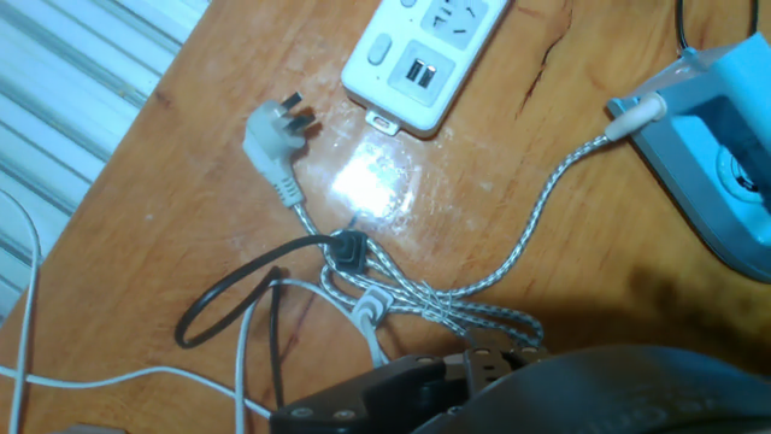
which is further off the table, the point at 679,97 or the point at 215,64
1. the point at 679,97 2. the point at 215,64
1. the point at 679,97
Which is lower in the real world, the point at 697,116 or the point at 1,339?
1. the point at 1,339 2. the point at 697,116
1. the point at 1,339
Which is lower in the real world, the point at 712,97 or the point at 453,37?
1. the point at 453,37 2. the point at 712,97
1. the point at 453,37
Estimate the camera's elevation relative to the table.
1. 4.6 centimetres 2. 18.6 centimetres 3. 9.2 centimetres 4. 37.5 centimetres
4. 37.5 centimetres
